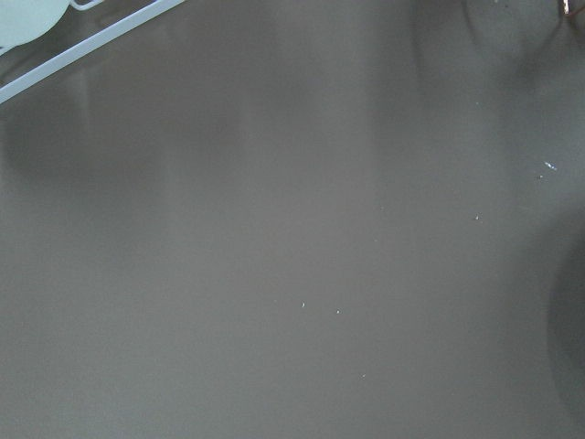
Question: From the camera's point of view, is the spot at (89,97) more than 50 cm away?
Answer: No.

Question: From the camera's point of view, is the spot at (44,286) more than 40 cm away?
Answer: No.

Question: From the camera's point of view, is the spot at (97,72) more than 60 cm away?
Answer: No.

Question: From the camera's point of view, is the spot at (276,324) more than 70 cm away?
Answer: No.

Question: From the camera's point of view, is the spot at (94,34) more than 10 cm away?
Answer: Yes.

Question: From the camera's point of view, is the spot at (485,74) more than 20 cm away?
Answer: Yes.

Question: How far is the spot at (505,319) located from the spot at (485,74), in cm? A rough figure will do.
Answer: 19

